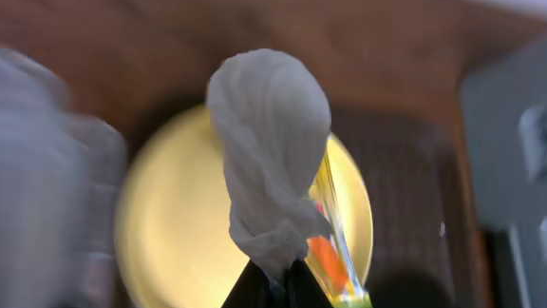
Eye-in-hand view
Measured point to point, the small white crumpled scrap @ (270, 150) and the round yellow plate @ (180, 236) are 166mm apart.
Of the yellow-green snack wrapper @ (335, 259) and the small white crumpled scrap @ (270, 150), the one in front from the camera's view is the small white crumpled scrap.
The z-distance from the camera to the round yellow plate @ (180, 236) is 219mm.
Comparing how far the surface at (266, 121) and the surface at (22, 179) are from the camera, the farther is the surface at (22, 179).
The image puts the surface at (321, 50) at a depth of 304mm.
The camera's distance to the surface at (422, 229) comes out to 287mm.
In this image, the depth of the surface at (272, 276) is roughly 76mm.
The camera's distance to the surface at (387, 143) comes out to 299mm.
